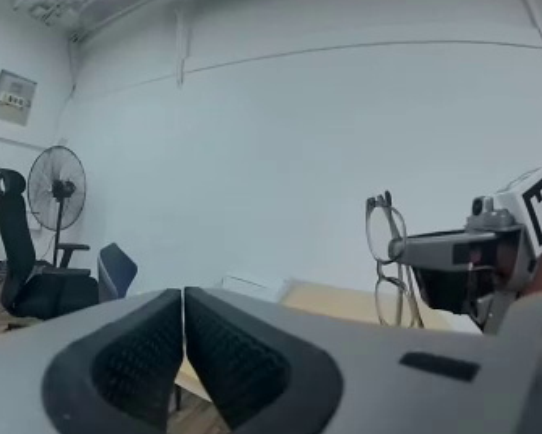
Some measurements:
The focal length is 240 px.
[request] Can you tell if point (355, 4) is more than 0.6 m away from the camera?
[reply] yep
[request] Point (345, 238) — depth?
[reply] 1.39 m
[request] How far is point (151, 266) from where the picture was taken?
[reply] 1.72 m
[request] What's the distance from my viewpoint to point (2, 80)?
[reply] 1.21 m
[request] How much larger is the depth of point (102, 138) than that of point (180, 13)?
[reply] 0.33 m
